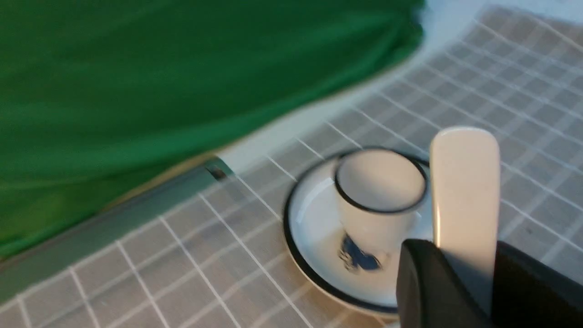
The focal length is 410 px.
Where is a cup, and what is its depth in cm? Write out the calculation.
Pixel: (379, 179)
Edges: (379, 148), (385, 257)
Size in pixels = sqrt((385 - 379)^2 + (257 - 148)^2) = 109 px
True size: about 9.9 cm
Distance = focal length * true size / size in pixels = 410 * 9.9 / 109 = 37.2 cm
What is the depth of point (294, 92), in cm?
54.8
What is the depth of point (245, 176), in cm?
47.0
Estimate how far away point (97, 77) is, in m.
0.387
